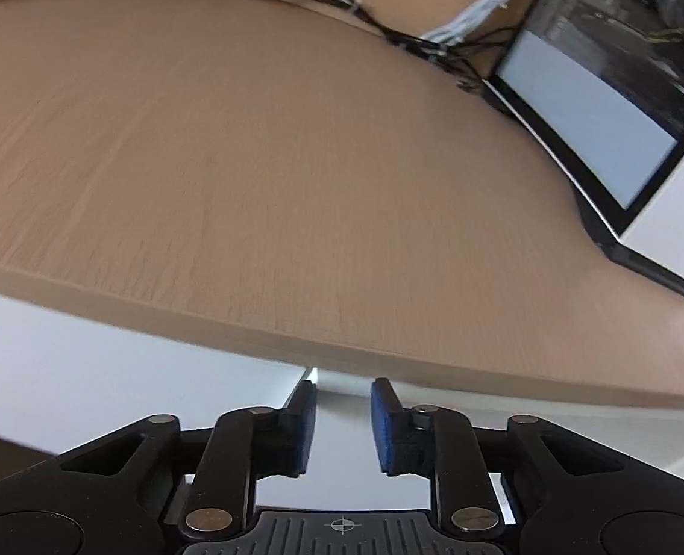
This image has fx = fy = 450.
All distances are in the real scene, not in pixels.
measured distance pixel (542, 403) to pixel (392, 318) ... 3.7 in.
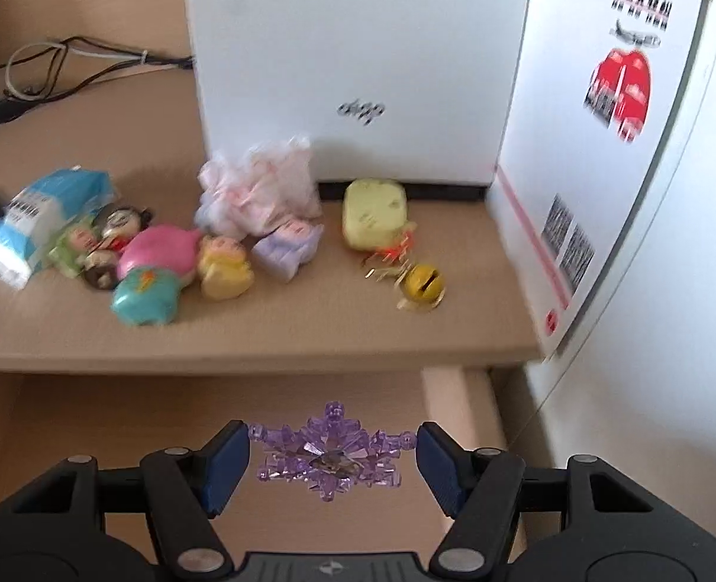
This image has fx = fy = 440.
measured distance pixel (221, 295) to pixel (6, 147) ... 19.3 in.
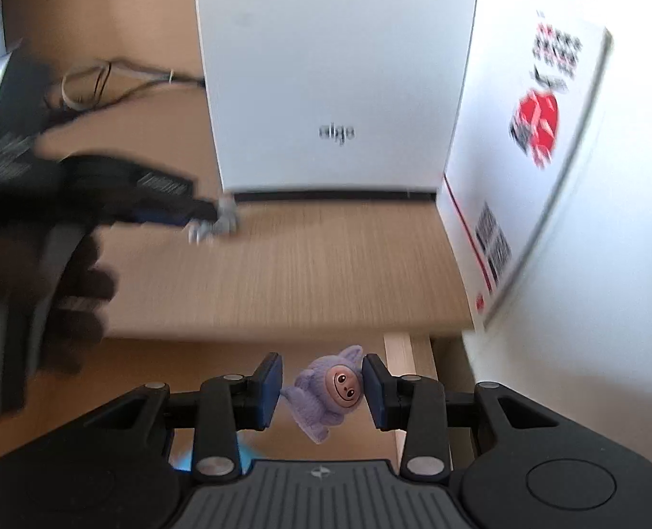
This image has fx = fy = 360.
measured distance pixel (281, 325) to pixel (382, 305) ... 2.9 in.
